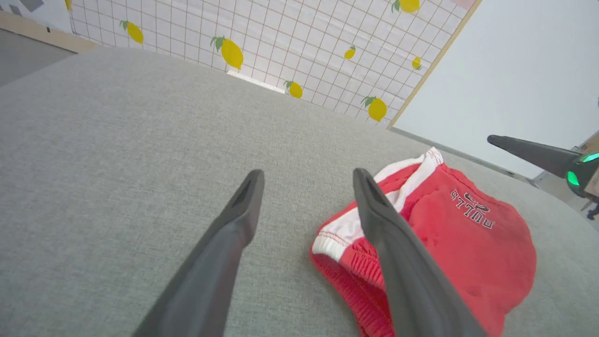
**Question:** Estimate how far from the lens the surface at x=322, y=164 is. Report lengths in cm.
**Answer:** 27.4 centimeters from the camera.

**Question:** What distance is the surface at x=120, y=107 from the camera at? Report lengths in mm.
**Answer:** The surface at x=120, y=107 sits about 239 millimeters away.

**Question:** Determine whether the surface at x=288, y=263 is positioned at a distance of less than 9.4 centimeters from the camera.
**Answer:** no

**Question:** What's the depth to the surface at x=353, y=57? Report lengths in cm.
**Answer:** Close to 80.9 centimeters.

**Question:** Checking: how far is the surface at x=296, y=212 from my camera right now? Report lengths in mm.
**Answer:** It's 210 millimeters away.

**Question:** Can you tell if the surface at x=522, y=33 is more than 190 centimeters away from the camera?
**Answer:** no

